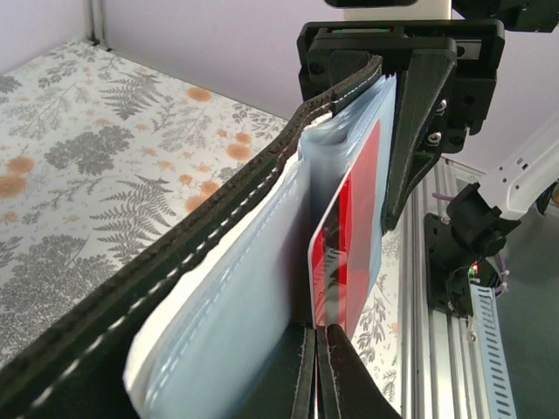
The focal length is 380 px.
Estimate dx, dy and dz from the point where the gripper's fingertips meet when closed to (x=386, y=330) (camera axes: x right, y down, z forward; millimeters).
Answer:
(134, 128, 403)

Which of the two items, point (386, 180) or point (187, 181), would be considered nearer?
point (386, 180)

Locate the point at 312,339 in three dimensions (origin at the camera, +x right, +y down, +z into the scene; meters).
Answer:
(0.007, 0.028, 0.082)

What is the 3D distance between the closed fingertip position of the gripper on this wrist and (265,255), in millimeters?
34

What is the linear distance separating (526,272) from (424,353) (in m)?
0.30

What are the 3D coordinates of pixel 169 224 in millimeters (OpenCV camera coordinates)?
(-149, 21, 527)

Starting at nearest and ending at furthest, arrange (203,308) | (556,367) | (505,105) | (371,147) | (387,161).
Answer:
1. (203,308)
2. (371,147)
3. (387,161)
4. (556,367)
5. (505,105)

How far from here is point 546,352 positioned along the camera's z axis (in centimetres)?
53.1

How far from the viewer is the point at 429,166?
0.635 ft

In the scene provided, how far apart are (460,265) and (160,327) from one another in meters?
0.59

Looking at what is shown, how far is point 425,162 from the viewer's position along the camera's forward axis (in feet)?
0.62

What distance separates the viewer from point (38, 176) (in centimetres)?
52.8

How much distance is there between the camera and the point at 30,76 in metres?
0.66

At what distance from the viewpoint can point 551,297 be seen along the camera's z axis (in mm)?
613

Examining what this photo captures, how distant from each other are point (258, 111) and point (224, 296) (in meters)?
0.73

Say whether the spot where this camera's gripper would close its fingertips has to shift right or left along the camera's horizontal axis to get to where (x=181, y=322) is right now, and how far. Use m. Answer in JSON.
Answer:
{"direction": "left", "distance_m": 0.024}

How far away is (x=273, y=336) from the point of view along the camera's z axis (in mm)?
84

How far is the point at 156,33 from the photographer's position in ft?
2.62

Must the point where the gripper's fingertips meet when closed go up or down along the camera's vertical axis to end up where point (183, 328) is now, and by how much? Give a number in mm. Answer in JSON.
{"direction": "up", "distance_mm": 16}

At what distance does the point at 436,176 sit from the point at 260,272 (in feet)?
2.54

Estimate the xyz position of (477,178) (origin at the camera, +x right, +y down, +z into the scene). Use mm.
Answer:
(439, -69, 803)

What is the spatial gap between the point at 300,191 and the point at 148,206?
488 mm

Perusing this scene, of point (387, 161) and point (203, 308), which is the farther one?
point (387, 161)

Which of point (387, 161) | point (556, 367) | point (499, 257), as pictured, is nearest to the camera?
point (387, 161)

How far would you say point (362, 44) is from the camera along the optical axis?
0.18 meters

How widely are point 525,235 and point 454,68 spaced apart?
2.273ft

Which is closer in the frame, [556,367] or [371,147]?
[371,147]
